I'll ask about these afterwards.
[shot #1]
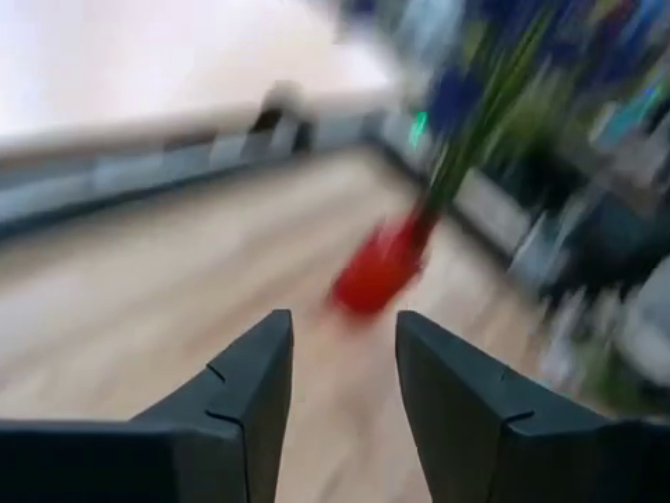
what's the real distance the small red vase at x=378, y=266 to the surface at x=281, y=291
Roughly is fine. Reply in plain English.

The distance from the small red vase at x=378, y=266 to the surface at x=281, y=291 is 0.09 metres.

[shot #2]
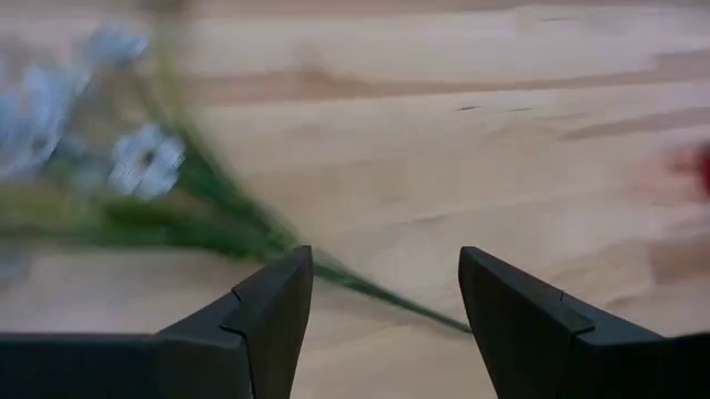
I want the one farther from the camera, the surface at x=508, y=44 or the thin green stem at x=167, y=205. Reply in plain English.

Of the surface at x=508, y=44 and the thin green stem at x=167, y=205, the more remote from the camera is the surface at x=508, y=44.

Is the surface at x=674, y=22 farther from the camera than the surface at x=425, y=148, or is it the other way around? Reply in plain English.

Seen from the camera, of the surface at x=674, y=22 and the surface at x=425, y=148 the further one is the surface at x=674, y=22.

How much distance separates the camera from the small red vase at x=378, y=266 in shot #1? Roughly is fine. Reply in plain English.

The depth of the small red vase at x=378, y=266 in shot #1 is 0.41 metres.

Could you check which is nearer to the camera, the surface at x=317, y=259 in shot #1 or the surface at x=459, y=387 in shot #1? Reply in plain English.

Of the surface at x=317, y=259 in shot #1 and the surface at x=459, y=387 in shot #1, nearest the camera position is the surface at x=459, y=387 in shot #1.

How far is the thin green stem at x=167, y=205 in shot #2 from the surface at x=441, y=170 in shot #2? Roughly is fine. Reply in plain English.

The real-world distance between the thin green stem at x=167, y=205 in shot #2 and the surface at x=441, y=170 in shot #2 is approximately 0.18 metres.

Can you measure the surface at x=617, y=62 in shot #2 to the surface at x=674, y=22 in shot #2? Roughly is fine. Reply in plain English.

The distance separating the surface at x=617, y=62 in shot #2 and the surface at x=674, y=22 in shot #2 is roughly 0.09 metres.

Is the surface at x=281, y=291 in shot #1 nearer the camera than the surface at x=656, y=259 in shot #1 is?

yep

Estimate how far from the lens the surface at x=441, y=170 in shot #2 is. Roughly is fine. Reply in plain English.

The surface at x=441, y=170 in shot #2 appears at a camera distance of 0.26 metres.

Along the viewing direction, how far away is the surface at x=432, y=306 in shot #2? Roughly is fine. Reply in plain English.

The z-distance from the camera to the surface at x=432, y=306 in shot #2 is 0.25 metres.

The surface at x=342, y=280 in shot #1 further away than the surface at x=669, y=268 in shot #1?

nope

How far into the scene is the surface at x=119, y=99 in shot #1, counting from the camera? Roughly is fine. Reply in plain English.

The camera's distance to the surface at x=119, y=99 in shot #1 comes out to 0.50 metres.

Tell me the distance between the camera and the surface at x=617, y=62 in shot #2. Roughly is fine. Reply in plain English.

The camera is separated from the surface at x=617, y=62 in shot #2 by 0.32 metres.

